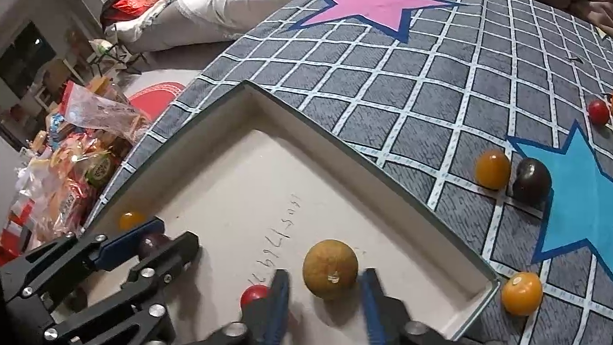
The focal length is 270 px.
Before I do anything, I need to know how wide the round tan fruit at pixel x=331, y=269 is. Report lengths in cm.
2.6 cm
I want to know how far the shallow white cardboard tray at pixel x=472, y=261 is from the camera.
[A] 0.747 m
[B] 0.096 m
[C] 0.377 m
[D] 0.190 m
B
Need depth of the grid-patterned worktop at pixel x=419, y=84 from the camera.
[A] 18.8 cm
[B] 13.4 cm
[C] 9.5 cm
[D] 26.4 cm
A
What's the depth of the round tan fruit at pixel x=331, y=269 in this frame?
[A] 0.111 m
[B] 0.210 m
A
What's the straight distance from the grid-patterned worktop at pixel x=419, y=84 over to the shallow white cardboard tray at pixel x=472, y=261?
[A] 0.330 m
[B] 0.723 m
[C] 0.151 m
C
